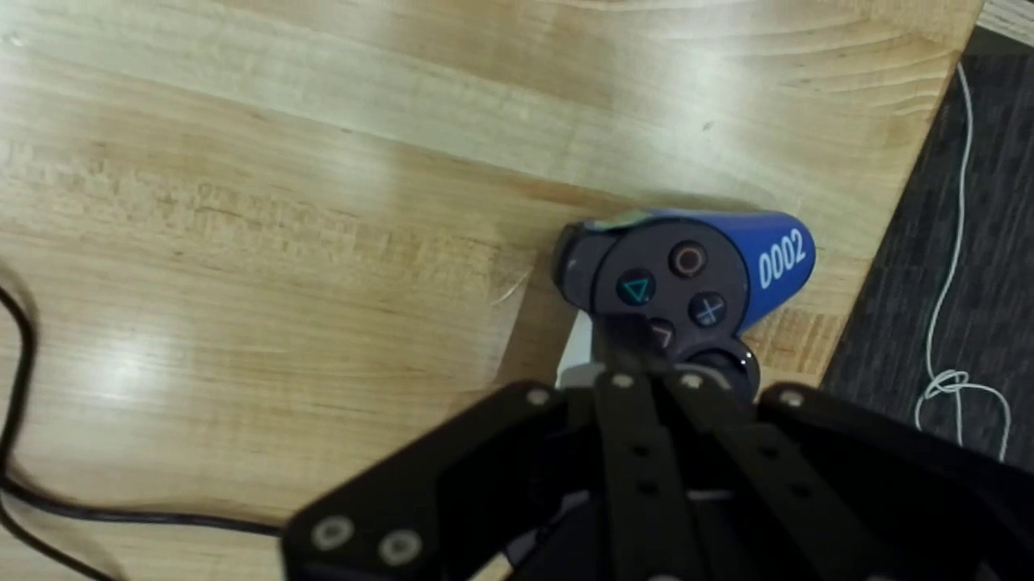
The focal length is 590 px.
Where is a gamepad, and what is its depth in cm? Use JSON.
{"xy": [698, 269], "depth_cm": 17.4}
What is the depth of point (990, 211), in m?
1.437
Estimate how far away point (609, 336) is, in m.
0.152
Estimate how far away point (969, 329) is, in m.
1.542
